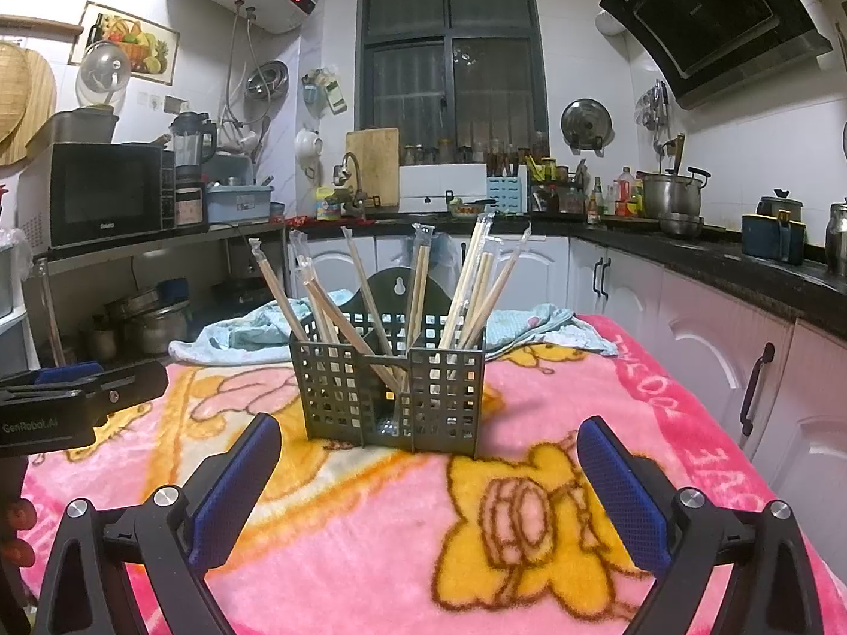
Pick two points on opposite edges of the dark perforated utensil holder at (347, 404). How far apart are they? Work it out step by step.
True size ≈ 17.5 cm
Opposite edges: (379, 445), (394, 268)
Size in the image = √((394 - 379)² + (445 - 268)²) = 178 px
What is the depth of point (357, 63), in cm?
184.8
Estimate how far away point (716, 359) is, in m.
0.434
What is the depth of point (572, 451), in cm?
31.4
